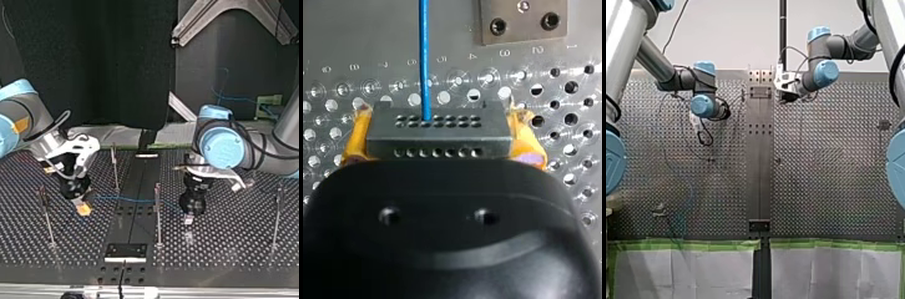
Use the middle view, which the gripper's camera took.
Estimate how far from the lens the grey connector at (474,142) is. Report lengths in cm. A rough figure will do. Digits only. 12
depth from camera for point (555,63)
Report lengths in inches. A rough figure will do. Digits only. 9
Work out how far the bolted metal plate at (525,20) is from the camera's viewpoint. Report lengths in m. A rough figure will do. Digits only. 0.23
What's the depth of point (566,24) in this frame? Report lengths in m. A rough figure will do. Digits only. 0.23
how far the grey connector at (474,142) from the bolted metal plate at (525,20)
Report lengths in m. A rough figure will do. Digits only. 0.14
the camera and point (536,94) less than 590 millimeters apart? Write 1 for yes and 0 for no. 1
